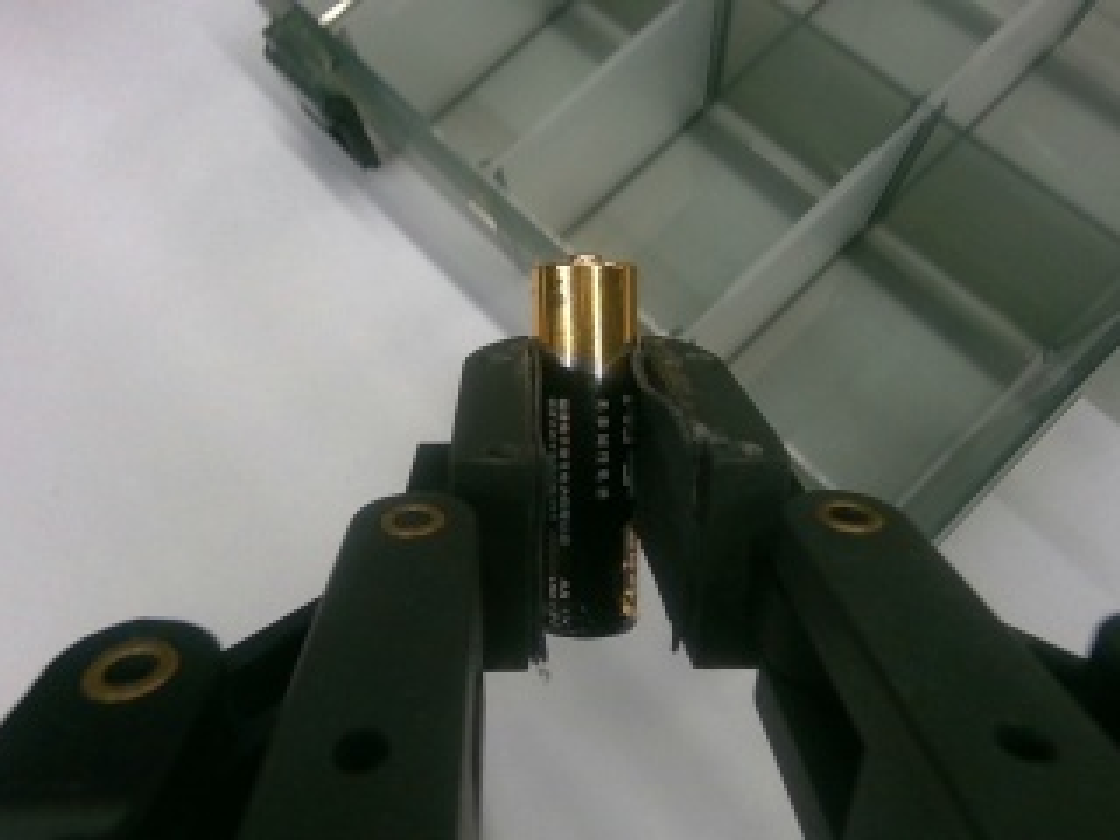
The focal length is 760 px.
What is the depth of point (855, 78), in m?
0.140
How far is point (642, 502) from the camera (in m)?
0.093
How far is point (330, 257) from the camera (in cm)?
18.7
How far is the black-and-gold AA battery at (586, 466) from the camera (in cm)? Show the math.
True span ≈ 4.7 cm
Opposite edges: (586, 257), (586, 635)
Span in the image = 635 - 257 = 378 px
Distance = focal length * true span / span in the image = 760 * 4.7 / 378 = 9.4 cm
